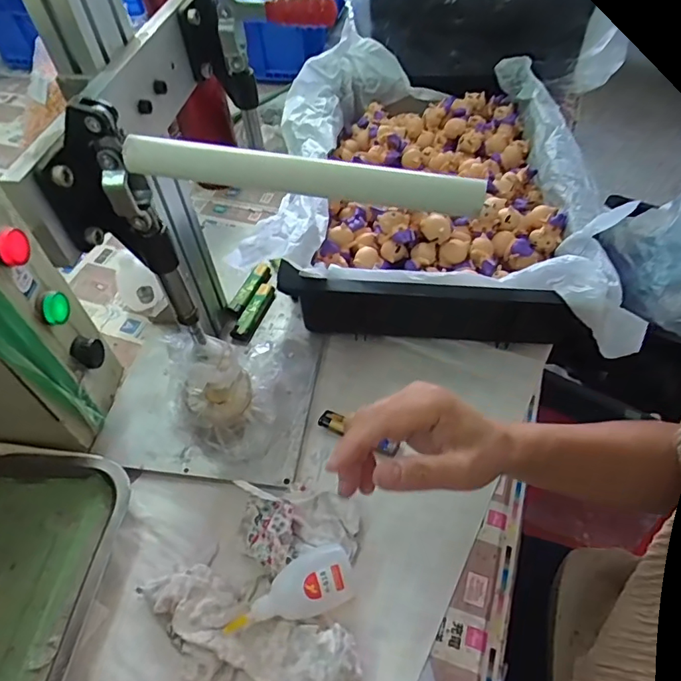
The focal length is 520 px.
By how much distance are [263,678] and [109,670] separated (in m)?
0.123

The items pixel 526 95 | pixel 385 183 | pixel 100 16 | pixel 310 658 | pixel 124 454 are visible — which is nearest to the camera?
pixel 385 183

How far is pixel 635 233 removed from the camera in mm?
749

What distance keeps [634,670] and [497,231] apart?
39.1cm

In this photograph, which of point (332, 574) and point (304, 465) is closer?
point (332, 574)

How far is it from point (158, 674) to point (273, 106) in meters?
0.729

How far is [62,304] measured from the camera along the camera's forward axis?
436 millimetres

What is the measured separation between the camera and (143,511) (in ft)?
1.535

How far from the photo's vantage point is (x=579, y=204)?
1.799 ft

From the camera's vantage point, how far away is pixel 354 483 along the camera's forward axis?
33.0 cm

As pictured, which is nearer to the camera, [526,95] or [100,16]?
[100,16]

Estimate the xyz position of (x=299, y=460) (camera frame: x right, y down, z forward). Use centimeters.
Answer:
(-3.9, 11.4, 48.8)

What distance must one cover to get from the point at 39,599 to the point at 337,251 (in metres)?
0.400

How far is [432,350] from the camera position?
1.833 feet

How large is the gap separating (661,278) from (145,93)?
0.663 m

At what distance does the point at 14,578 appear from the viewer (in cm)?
42.8

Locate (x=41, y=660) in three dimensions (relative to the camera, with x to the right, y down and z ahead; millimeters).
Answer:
(-223, 239, 386)

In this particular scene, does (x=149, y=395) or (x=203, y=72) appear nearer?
(x=203, y=72)

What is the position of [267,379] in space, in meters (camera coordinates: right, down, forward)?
(-0.073, 0.039, 0.514)

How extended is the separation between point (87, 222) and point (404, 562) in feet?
1.144

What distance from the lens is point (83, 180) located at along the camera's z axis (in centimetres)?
29.7

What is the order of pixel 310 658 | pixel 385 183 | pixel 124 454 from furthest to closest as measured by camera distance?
pixel 124 454 > pixel 310 658 > pixel 385 183

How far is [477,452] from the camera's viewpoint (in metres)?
0.332
